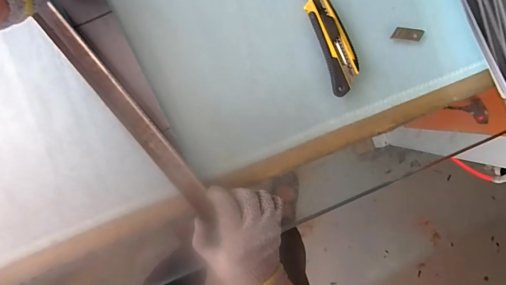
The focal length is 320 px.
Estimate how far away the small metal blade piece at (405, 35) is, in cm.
43.8
